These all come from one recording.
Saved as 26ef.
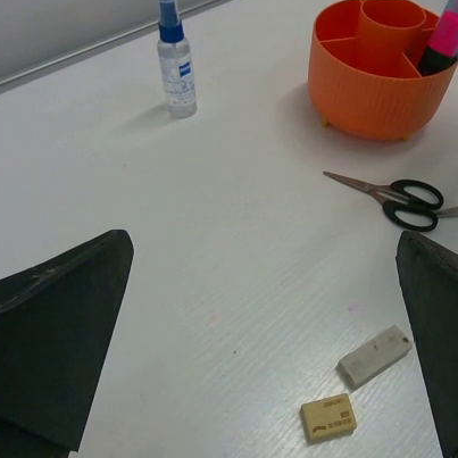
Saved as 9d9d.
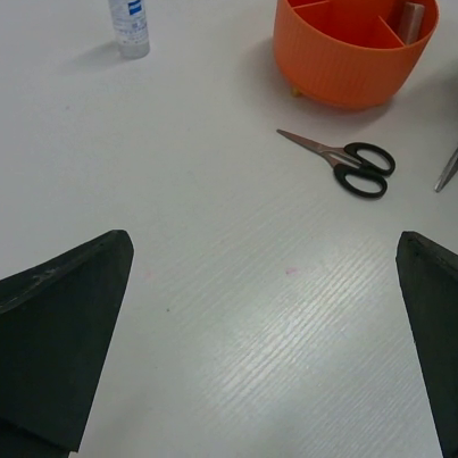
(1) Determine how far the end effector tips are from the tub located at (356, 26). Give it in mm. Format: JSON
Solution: {"answer_mm": 310}
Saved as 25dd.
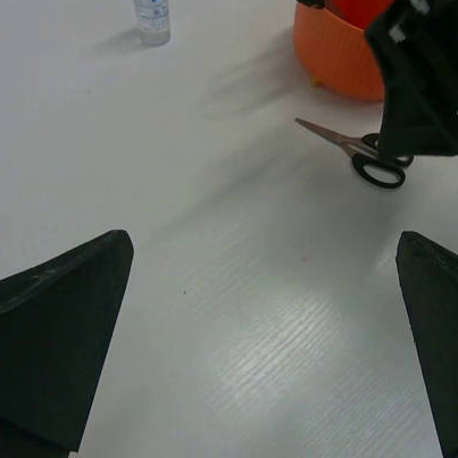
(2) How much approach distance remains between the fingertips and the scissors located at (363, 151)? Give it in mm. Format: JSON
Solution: {"answer_mm": 210}
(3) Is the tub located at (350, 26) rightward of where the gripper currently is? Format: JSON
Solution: {"answer": true}
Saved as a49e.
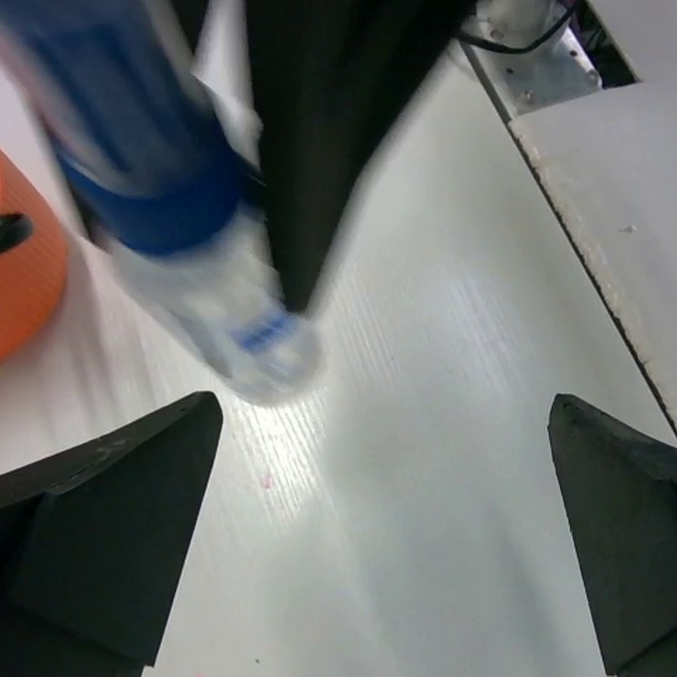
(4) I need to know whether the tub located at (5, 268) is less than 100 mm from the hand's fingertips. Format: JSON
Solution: {"answer": false}
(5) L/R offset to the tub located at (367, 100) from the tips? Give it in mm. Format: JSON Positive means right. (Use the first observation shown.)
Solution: {"right_mm": 88}
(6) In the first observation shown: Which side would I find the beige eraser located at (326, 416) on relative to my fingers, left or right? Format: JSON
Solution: {"answer": "right"}
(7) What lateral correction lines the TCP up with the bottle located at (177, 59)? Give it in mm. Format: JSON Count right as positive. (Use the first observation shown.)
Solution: {"right_mm": -92}
